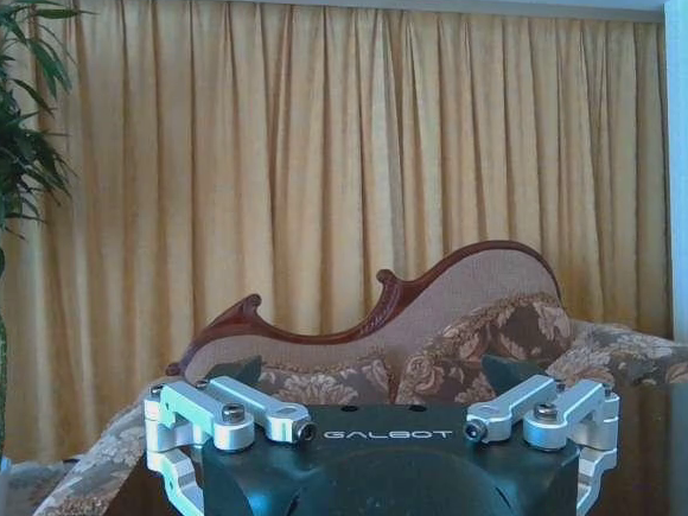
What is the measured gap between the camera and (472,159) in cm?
265.6

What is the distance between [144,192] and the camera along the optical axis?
2.344 m

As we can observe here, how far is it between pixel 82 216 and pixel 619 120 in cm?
305.8

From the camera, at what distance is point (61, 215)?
7.492 feet

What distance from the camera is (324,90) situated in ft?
8.166

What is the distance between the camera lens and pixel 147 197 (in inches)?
92.44

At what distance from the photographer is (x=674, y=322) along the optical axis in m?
2.355

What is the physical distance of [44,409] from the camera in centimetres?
225.5

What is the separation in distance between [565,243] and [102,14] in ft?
9.130

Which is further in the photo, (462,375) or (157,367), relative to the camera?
(157,367)

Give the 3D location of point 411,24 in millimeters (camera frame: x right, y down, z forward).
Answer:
(372, -1295, 2568)

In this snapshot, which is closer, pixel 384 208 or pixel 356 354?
pixel 356 354

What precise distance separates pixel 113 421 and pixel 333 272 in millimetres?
1360

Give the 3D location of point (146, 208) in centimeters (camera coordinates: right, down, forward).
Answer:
(-98.9, -25.0, 234.8)

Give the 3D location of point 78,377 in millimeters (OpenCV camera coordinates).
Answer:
(-1291, 584, 2280)

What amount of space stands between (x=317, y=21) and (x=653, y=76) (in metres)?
2.049

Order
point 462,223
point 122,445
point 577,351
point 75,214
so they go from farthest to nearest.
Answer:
point 462,223
point 75,214
point 577,351
point 122,445

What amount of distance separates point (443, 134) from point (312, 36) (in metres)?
0.882

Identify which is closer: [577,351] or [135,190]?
[577,351]

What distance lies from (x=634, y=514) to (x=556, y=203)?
252.7 cm

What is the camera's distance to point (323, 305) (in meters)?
2.507

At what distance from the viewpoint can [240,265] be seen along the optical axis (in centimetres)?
245.1

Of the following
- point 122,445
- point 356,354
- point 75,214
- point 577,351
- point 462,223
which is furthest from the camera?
point 462,223
